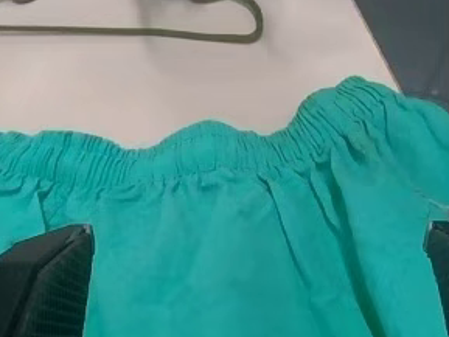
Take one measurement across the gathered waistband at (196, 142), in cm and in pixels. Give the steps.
Physical size: about 18.2 cm
Opposite edges: (5, 172), (385, 113)
Size in the image = sqrt((385 - 5)^2 + (172 - 113)^2) = 385 px
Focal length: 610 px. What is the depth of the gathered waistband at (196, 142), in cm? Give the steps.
Depth = focal length * physical size / size in the image = 610 * 18.2 / 385 = 28.8 cm
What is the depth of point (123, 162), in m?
0.292
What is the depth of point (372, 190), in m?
0.243
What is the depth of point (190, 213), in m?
0.266
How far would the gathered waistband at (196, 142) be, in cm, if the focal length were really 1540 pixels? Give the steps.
Depth = focal length * physical size / size in the image = 1540 * 18.2 / 385 = 72.8 cm
